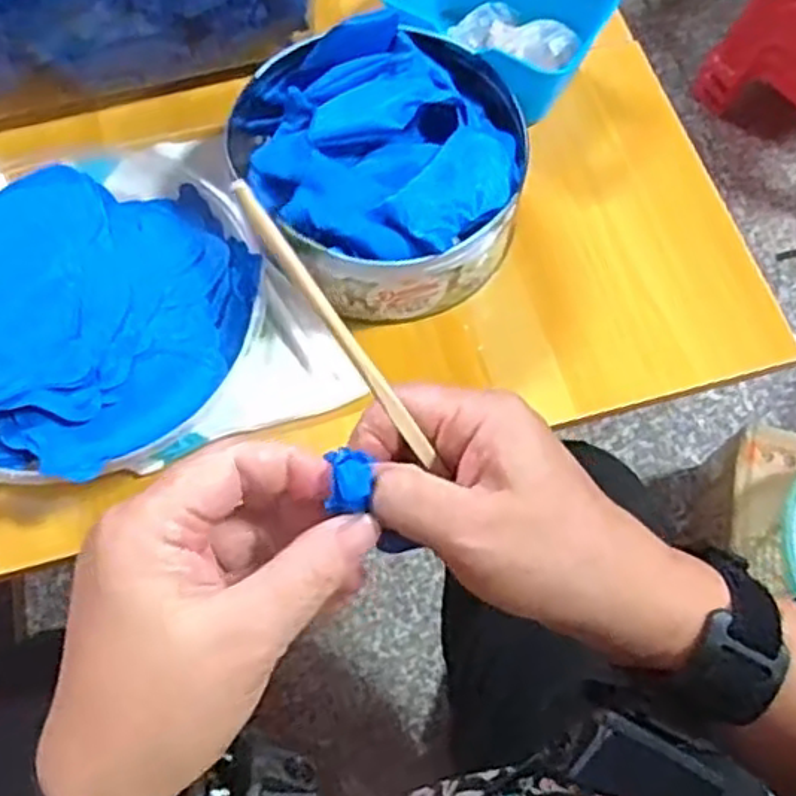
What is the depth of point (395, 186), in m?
0.51
